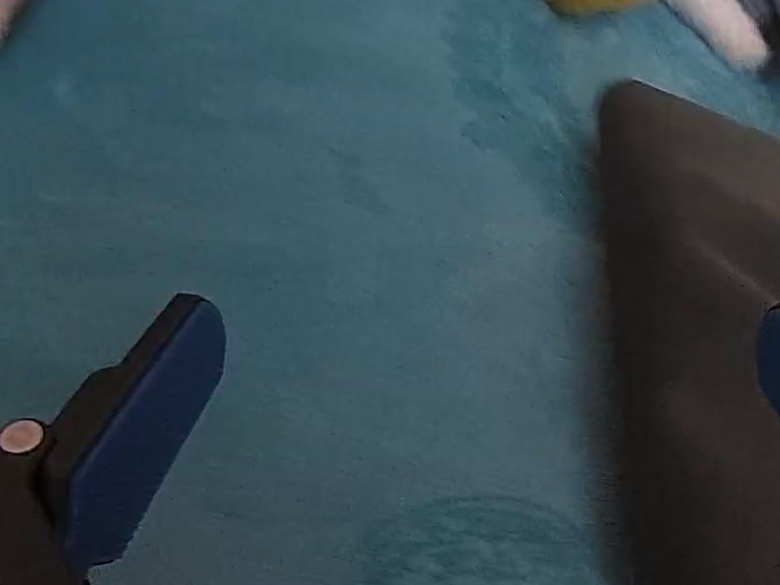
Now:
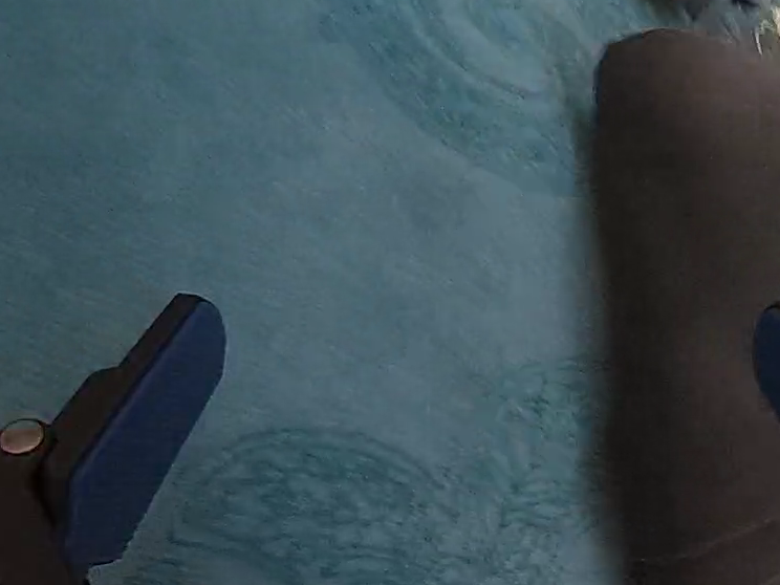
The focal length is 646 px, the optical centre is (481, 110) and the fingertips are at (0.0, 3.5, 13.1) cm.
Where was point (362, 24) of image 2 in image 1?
[508, 129]
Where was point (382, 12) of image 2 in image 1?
[525, 116]
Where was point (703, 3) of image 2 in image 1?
out of view
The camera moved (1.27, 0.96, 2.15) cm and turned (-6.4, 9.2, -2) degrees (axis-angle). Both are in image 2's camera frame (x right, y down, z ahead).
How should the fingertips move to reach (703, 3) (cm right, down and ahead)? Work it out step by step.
In image 1: out of view, so can't triangulate
Estimated depth ≈ 31.9 cm
Right of the camera ≈ 11.6 cm
Down from the camera ≈ -5.6 cm
From the fingertips = (right, down, depth) - fingertips = (11.6, -5.6, 31.9) - (0.0, 3.5, 13.1) = (11.6, -9.1, 18.8) cm
Would the fingertips close on that exact spot? no
